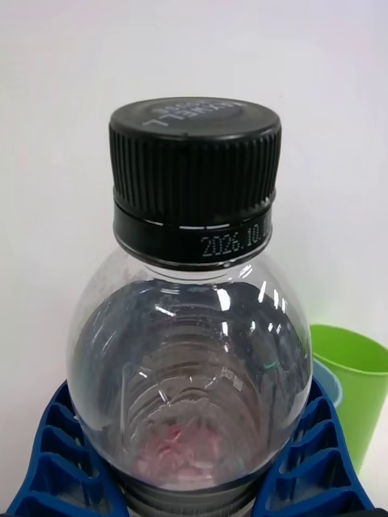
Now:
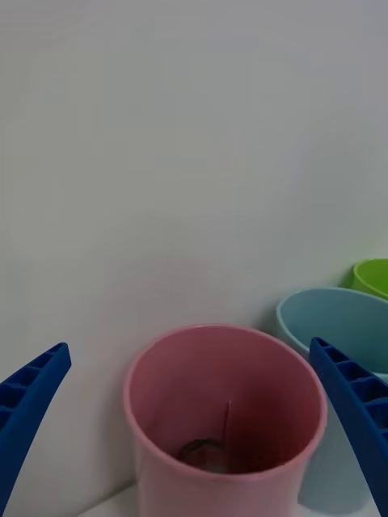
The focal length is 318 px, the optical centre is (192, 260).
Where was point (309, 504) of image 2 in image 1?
out of view
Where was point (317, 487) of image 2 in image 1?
out of view
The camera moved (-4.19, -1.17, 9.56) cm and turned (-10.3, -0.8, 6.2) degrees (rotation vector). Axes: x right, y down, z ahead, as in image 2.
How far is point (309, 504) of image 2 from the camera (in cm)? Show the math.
In image 1: out of view, so can't triangulate
Depth ≈ 37.6 cm
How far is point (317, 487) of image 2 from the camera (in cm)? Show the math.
In image 1: out of view, so can't triangulate
Depth ≈ 36.0 cm
